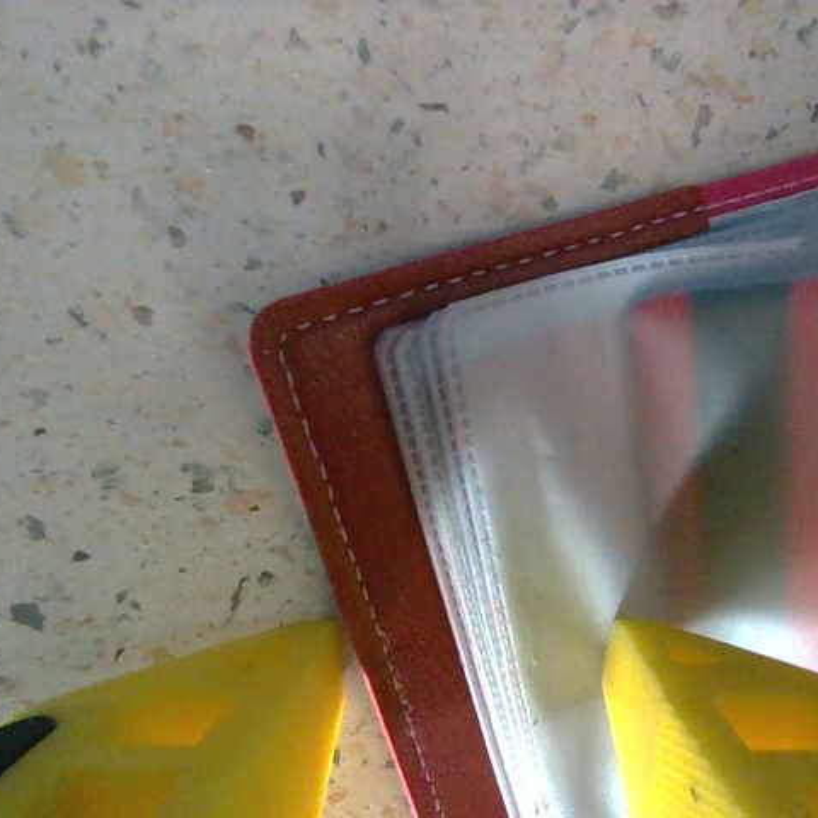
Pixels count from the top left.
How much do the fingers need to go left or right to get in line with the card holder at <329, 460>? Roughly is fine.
My estimate is 0.02 m to the left.
